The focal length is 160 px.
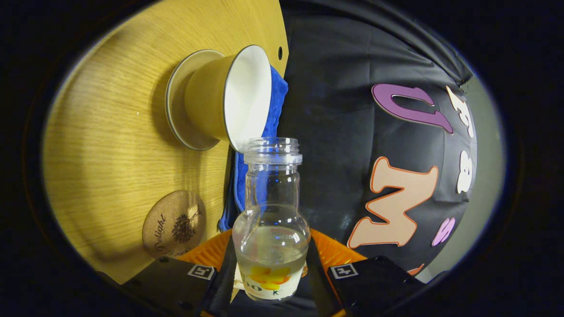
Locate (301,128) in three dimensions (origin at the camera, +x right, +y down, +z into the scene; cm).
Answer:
(6.5, -11.2, 48.7)

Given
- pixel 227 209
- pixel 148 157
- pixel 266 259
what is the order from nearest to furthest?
pixel 266 259 < pixel 148 157 < pixel 227 209

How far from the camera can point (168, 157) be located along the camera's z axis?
0.432 feet

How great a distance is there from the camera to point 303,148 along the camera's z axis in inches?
18.78

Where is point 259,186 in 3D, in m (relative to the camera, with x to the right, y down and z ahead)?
(-0.014, 0.020, 0.094)

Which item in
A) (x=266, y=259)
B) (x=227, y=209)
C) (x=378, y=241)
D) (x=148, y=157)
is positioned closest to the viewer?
(x=266, y=259)

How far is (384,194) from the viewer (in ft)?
1.30

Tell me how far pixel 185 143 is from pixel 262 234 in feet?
0.35

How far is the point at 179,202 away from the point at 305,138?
1.339 feet

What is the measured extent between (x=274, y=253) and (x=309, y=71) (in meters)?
0.59

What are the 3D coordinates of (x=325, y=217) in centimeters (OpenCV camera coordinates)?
(14.0, 21.0, 43.7)

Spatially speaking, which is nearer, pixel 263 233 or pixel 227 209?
pixel 263 233

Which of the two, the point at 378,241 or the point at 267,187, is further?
the point at 378,241

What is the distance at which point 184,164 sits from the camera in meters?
0.16

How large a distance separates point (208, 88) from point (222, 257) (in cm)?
13.5

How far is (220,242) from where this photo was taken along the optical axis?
9.7 centimetres

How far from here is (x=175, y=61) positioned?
100mm

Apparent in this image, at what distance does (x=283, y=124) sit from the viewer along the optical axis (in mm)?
505

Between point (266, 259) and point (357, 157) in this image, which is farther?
point (357, 157)

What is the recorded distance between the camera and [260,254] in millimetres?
81

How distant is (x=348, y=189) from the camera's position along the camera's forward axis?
43.1cm

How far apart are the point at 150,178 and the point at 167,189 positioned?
0.03 metres

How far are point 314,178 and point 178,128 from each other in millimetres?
411
